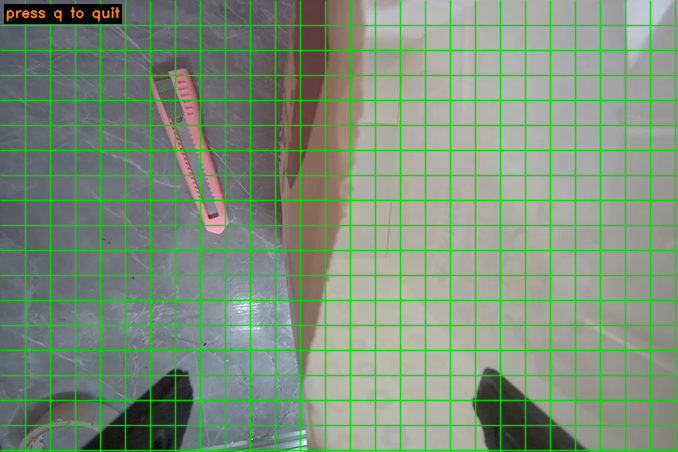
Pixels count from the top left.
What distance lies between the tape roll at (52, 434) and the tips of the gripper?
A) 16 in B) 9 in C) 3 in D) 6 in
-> A) 16 in
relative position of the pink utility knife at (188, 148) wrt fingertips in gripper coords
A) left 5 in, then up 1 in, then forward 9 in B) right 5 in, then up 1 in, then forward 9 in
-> A) left 5 in, then up 1 in, then forward 9 in
